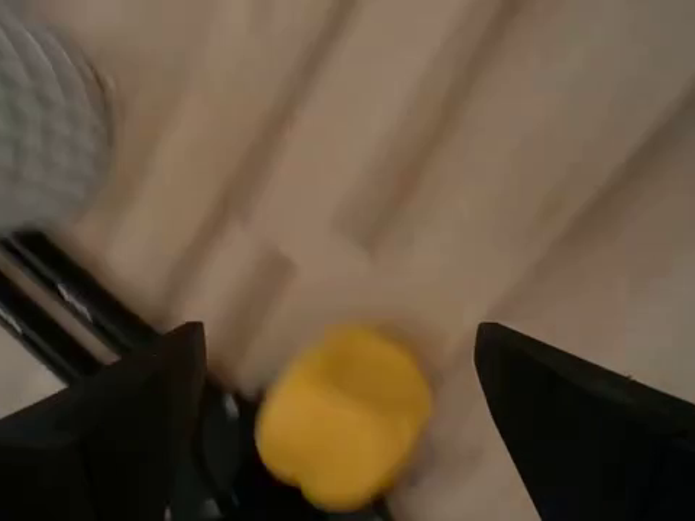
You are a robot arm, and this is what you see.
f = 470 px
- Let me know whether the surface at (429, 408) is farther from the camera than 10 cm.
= Yep.
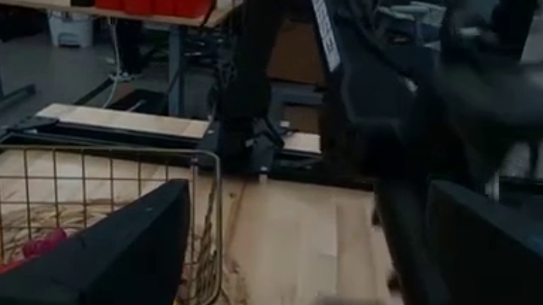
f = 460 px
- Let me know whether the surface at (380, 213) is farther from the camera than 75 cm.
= Nope.
